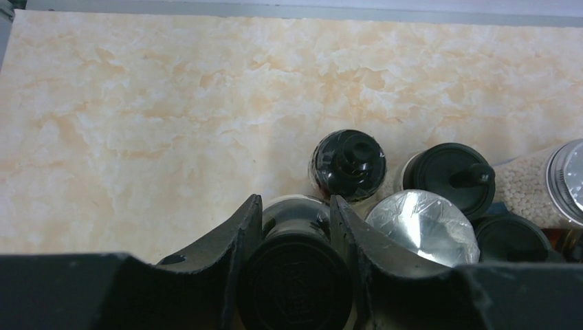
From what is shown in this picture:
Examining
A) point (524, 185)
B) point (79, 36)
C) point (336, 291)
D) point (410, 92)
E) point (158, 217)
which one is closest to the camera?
point (336, 291)

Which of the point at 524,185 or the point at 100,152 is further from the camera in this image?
the point at 100,152

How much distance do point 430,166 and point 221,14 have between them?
31.9 cm

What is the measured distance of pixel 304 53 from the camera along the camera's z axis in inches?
14.39

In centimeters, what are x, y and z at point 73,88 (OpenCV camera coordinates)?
(-27.5, -9.5, 36.2)

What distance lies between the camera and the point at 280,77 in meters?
0.360

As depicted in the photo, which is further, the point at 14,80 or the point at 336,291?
the point at 14,80

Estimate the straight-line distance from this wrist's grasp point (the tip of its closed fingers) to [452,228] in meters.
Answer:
0.095

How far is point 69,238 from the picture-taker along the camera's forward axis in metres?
0.328

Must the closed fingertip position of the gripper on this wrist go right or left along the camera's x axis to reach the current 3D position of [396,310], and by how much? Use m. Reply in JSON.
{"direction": "right", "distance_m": 0.019}

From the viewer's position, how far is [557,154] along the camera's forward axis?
0.192 m

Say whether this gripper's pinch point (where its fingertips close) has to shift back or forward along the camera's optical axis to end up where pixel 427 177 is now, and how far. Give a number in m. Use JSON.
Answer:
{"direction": "forward", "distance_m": 0.074}

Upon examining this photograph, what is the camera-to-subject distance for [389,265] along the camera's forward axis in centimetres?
6.7

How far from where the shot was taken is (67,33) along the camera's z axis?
0.377 meters

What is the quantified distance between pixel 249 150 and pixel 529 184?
0.259 metres

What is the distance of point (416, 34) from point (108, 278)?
41.5cm

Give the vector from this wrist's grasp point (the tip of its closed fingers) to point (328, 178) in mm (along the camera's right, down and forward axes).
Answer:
(24, -9, 74)

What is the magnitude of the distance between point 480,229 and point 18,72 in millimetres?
531

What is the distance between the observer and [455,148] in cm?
22.6

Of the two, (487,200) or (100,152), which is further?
(100,152)

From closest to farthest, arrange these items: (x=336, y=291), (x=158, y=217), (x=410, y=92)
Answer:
(x=336, y=291), (x=158, y=217), (x=410, y=92)

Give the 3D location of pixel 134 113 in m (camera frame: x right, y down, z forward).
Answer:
(-0.195, -0.063, 0.355)

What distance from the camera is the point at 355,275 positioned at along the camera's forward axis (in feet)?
0.271

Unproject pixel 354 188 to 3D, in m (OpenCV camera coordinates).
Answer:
(0.043, 0.017, 0.220)

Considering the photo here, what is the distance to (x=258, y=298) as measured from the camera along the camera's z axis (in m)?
0.083

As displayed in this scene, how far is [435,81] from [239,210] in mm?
324

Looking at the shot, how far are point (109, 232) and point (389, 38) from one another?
0.400 m
